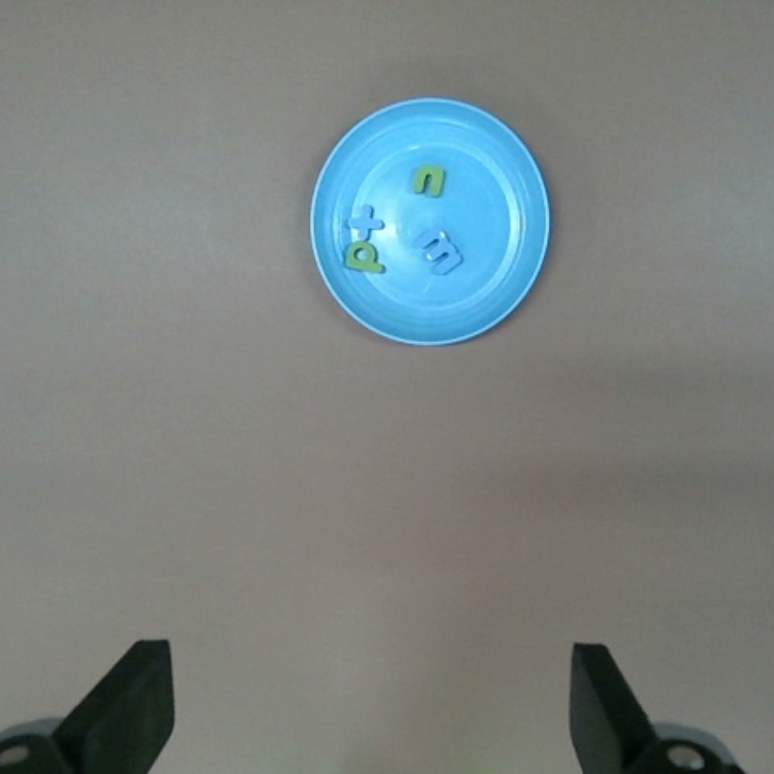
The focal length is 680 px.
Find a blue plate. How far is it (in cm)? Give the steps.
Position in the image: (488, 264)
Opposite edges: (430, 98), (430, 344)
Size in pixels = 344 - 98 = 246 px
True size ≈ 19.9 cm
Distance from the camera = focal length * true size / size in pixels = 680 * 19.9 / 246 = 55.0 cm
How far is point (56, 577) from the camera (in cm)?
66.7
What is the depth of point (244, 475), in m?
0.638
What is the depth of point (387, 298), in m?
0.594
